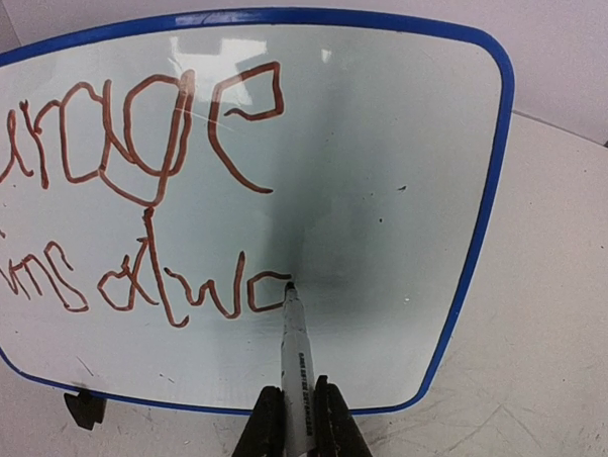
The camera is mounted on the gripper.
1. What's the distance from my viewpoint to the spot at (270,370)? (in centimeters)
Approx. 18cm.
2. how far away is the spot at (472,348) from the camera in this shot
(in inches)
Approx. 10in.
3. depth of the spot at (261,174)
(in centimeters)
Approx. 13cm.
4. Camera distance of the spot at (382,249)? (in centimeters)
Approx. 14cm.
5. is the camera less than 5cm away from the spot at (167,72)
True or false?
False.
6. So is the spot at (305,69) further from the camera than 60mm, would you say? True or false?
True.
